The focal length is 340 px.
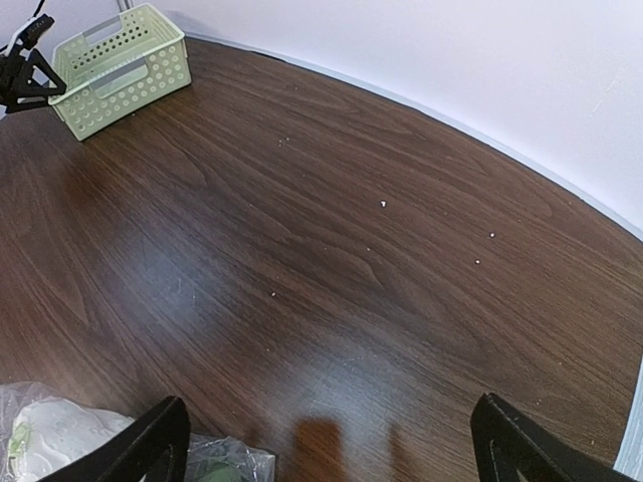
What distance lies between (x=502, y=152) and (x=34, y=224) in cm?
60.8

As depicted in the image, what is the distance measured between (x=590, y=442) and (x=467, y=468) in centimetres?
12.4

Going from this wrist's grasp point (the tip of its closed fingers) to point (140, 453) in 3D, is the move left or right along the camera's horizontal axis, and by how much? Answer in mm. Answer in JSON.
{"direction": "left", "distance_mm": 47}

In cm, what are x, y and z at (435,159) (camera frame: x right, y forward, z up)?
(12.2, 36.1, 8.9)

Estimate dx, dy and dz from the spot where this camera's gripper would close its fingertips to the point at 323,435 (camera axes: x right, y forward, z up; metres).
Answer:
(-0.004, 0.127, -0.087)

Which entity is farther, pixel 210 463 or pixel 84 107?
pixel 84 107

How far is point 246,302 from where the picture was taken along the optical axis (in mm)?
274

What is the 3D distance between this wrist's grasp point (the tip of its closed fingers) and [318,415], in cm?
15.4

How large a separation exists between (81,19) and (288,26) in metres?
0.57

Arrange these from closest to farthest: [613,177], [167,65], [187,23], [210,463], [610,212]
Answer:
[210,463] → [613,177] → [610,212] → [167,65] → [187,23]

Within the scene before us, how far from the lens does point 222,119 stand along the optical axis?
0.40 meters

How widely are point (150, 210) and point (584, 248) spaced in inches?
18.45

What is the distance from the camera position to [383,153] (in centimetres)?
36.3

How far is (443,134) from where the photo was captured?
383 millimetres

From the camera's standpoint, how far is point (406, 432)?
0.22 metres

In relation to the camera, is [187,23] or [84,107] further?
[187,23]

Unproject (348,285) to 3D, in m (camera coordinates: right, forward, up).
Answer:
(0.018, 0.282, -0.039)

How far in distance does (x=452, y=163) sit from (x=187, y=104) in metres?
0.35

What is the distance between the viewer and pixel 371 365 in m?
0.25

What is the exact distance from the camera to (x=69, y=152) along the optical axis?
15.14 inches

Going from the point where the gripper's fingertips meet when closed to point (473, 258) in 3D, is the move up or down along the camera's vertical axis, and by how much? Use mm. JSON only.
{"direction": "up", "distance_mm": 37}

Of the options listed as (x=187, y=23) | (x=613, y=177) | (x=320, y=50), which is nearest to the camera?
(x=613, y=177)

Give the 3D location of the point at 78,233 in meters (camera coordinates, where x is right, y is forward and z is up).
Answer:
(-0.275, 0.310, 0.006)

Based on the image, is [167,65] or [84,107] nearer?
[84,107]

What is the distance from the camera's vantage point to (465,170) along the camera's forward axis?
352mm

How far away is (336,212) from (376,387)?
6.39 inches

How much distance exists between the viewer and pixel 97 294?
274mm
